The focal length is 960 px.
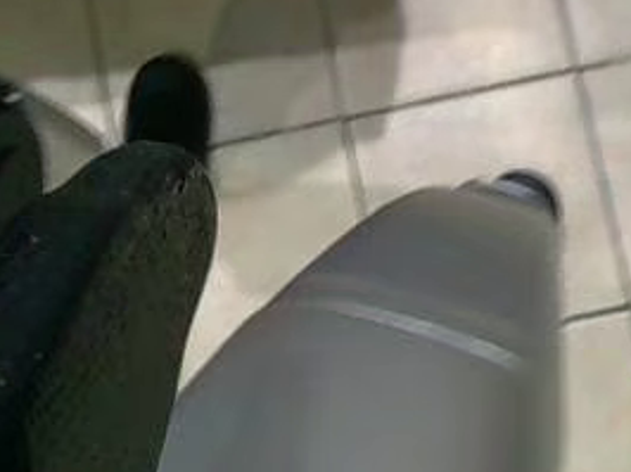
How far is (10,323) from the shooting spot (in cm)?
6.9

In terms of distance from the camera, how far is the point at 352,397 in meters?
0.172

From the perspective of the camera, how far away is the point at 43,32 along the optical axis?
0.720m

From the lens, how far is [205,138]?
2.291 ft

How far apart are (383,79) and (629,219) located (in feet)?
0.675

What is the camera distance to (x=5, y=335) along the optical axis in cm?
6.8

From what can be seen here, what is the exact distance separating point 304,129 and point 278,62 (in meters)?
0.053

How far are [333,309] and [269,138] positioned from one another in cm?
52.3

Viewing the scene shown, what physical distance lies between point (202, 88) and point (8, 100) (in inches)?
11.75

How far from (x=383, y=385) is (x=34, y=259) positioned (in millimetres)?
109

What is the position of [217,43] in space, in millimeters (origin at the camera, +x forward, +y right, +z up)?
(708, -72, 142)

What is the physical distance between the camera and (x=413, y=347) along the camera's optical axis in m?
0.187

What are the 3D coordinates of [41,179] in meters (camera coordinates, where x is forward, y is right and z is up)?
(0.435, -0.119, 0.026)

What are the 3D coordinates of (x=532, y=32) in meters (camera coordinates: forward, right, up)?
(0.673, 0.158, 0.148)

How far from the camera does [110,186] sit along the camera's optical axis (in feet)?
0.290

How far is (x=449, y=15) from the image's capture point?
68.2cm

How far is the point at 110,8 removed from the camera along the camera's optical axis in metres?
0.712
